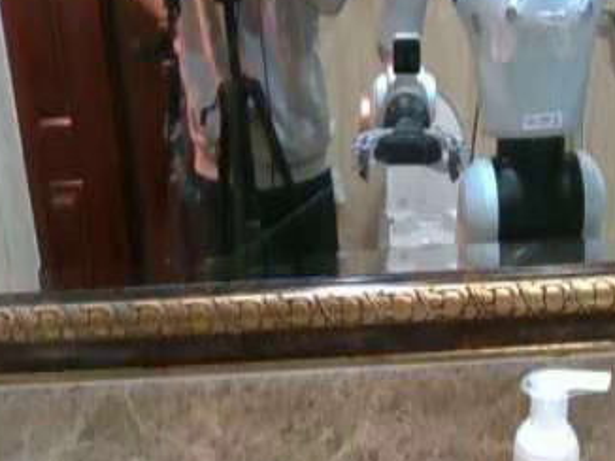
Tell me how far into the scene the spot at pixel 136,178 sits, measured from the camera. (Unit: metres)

That's 1.474 m.

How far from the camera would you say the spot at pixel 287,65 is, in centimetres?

Around 117.8 cm.

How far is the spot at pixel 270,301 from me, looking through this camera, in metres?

Around 0.381 m.

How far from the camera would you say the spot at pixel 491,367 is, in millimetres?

Looks like 372 mm.

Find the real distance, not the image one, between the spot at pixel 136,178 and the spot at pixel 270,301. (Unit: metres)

~1.156 m

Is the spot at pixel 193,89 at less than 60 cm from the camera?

no

